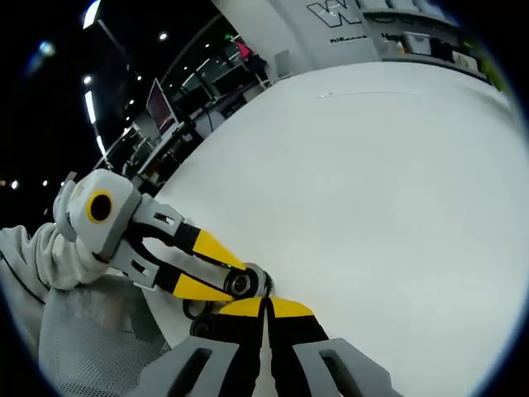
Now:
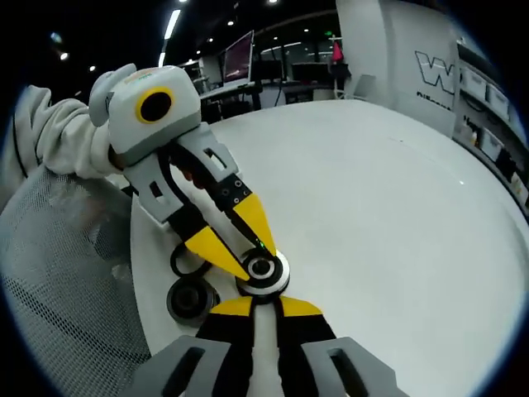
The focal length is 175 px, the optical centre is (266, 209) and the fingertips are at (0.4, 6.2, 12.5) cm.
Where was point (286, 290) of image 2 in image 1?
[273, 290]
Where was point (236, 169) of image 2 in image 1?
[182, 217]
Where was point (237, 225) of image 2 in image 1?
[207, 260]
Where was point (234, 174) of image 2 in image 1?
[182, 222]
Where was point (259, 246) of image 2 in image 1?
[229, 267]
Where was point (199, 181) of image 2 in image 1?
[166, 241]
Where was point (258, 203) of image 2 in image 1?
[208, 236]
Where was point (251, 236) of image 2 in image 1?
[219, 263]
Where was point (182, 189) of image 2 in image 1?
[156, 255]
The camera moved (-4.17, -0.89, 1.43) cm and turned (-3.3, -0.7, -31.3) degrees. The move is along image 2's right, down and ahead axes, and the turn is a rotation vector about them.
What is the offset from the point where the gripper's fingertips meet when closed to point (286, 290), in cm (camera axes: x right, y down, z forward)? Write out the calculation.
In image 1: (273, 290)
Lens distortion: small
With the camera's turn undone = (273, 290) rotated by (3.3, 0.7, 31.3) degrees = (235, 271)
Parallax in x = 235 - 286 = -51 px
Pixels from centre = 235 - 266 = -31 px
Depth = (focal length × move right - pixels from centre × move ahead) / parallax = (175 × (-4.17) - (-31) × 1.43) / (-51) = (-729.75 - (-44.33)) / (-51) = -685.42 / (-51) = 13.4 cm
Right of the camera ≈ 1.7 cm
Down from the camera ≈ 6.7 cm
From the fingertips = (right, down, depth) - fingertips = (1.7, 6.7, 13.4) - (0.4, 6.2, 12.5) = (1.3, 0.5, 0.9) cm
Between the fingers? maybe
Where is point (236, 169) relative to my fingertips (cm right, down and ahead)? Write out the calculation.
In image 1: (182, 217)
Lens distortion: too large to triangulate
Depth by eye ≈ 13.3 cm
Right of the camera ≈ -2.3 cm
Down from the camera ≈ -3.2 cm
From the fingertips = (right, down, depth) - fingertips = (-2.3, -3.2, 13.3) - (0.4, 6.2, 12.5) = (-2.7, -9.4, 0.8) cm
Between the fingers? no
